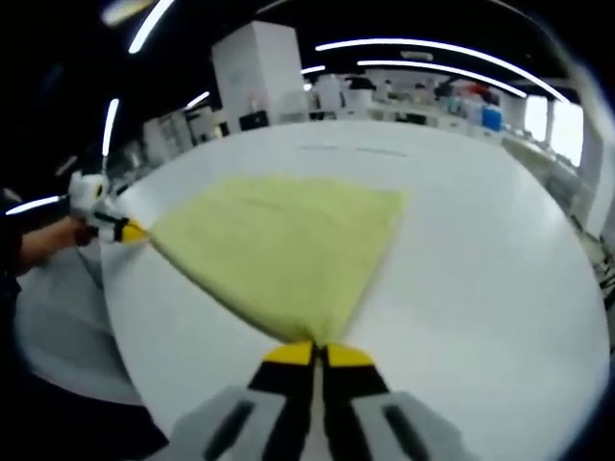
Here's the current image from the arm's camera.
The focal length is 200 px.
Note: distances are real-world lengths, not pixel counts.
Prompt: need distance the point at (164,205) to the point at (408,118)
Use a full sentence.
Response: A string stretched from the point at (164,205) to the point at (408,118) would measure 512 cm.

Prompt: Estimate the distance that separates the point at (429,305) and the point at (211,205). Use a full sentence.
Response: The distance of the point at (429,305) from the point at (211,205) is about 33 cm.

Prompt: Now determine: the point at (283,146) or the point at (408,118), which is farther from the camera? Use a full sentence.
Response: Comparing the point at (408,118) and the point at (283,146), the more distant object is the point at (408,118).

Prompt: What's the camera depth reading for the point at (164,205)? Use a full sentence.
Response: Relative to the camera, the point at (164,205) sits at a depth of 39 cm.

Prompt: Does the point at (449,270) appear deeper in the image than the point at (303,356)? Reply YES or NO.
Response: YES

